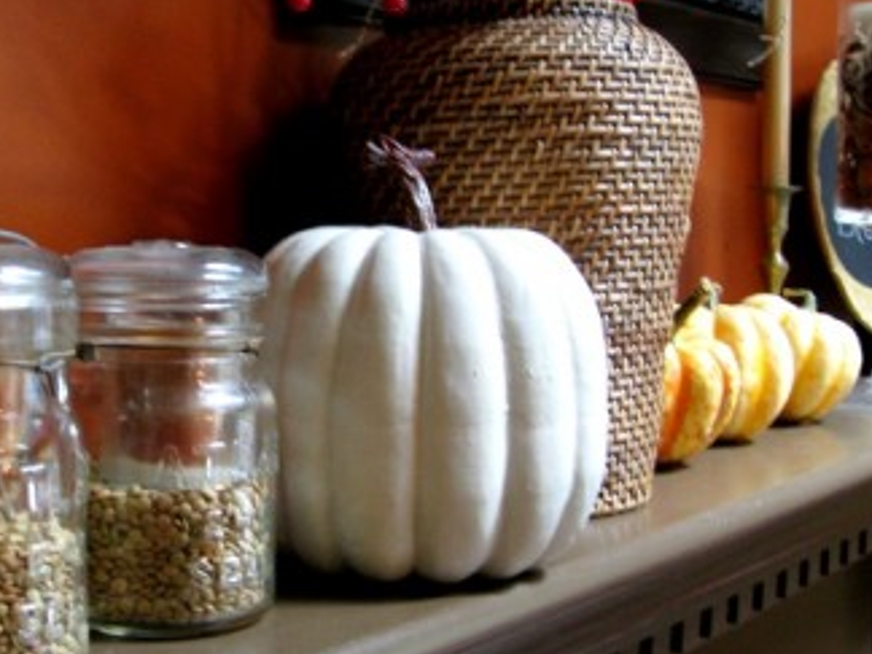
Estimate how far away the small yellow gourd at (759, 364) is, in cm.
107.8
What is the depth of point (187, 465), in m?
0.598
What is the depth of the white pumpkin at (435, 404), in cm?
63.5
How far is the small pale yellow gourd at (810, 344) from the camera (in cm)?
116.8
